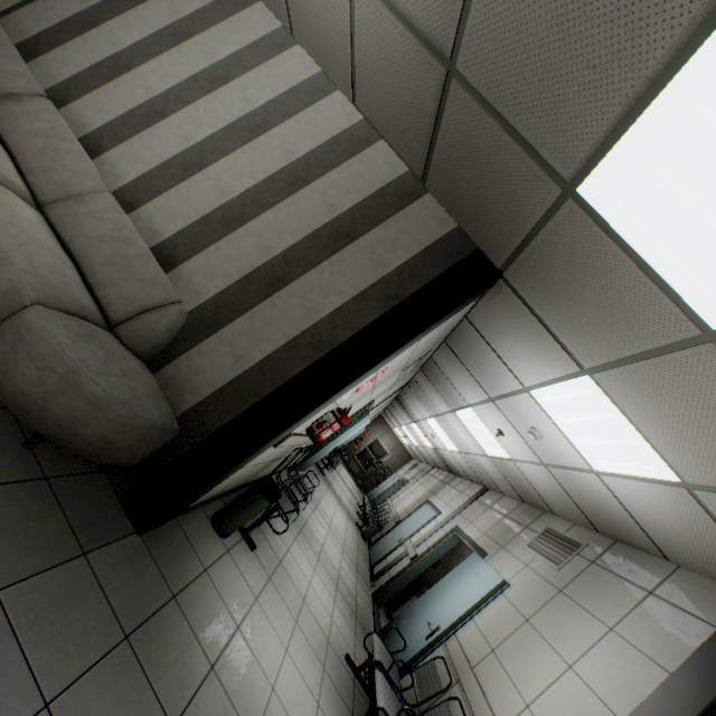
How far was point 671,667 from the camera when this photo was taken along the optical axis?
2570 mm

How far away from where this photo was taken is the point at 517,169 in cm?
212

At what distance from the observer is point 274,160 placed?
3.14 metres

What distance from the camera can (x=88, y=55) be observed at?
3408 millimetres

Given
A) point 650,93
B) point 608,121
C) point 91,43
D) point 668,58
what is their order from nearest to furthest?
1. point 668,58
2. point 650,93
3. point 608,121
4. point 91,43

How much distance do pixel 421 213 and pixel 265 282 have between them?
1.42m

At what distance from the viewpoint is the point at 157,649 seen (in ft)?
6.67

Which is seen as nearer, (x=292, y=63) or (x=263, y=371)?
(x=263, y=371)

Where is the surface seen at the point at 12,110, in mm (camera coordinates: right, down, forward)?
(-2917, -2094, 3025)

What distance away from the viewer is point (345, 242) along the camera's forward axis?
2963 millimetres

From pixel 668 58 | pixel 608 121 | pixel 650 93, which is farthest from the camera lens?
pixel 608 121

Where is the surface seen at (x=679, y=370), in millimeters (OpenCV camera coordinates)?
(1804, 72, 2008)

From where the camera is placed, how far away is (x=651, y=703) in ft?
7.98

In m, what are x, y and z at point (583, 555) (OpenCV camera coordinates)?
(2.63, 2.31, 4.18)

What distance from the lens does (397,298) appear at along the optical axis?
112 inches

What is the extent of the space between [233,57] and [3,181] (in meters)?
2.24

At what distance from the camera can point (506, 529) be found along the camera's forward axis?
5.91m

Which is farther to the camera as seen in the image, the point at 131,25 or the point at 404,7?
the point at 131,25

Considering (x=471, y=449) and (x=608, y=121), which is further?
(x=471, y=449)

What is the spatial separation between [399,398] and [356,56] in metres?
9.16

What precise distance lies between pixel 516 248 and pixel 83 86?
4.15 m

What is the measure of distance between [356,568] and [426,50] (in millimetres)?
8095

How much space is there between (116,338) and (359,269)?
6.15 feet
